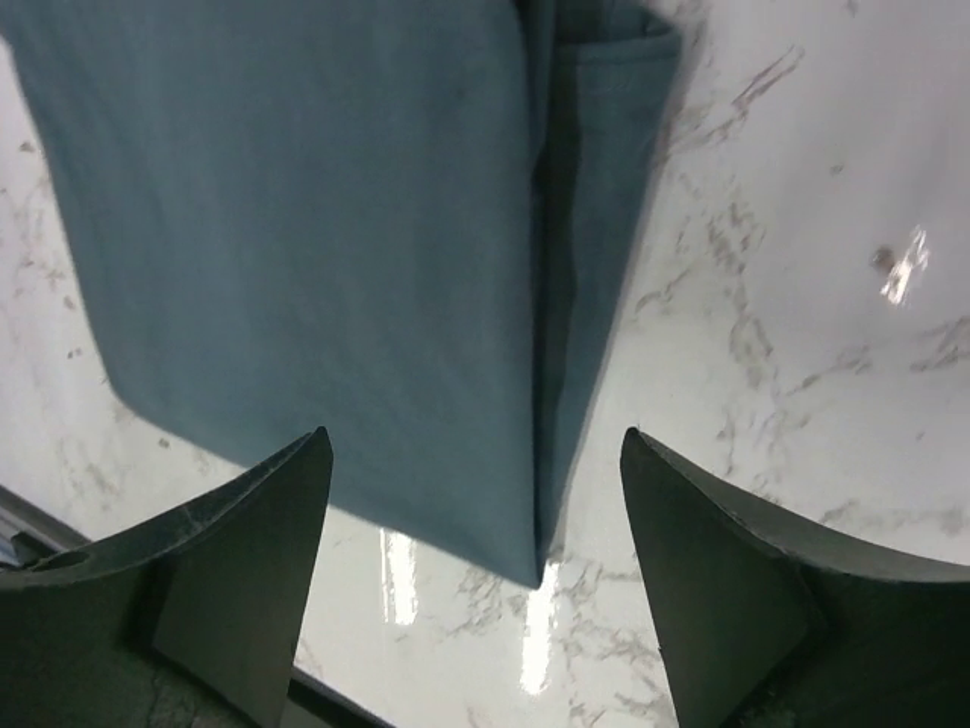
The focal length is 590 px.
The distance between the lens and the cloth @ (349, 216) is 20.2 centimeters.
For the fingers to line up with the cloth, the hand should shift 4.3 centimeters left.
